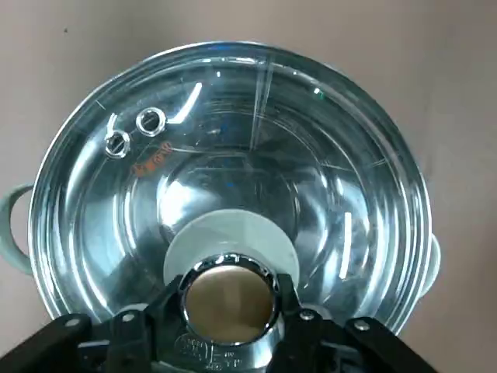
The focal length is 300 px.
will need to grip the metal knob, how wide is it
In cm, please. Return JSON. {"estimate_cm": 4}
How far away does the metal knob sit from the point where this was shot in cm? Return JSON. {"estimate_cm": 13}
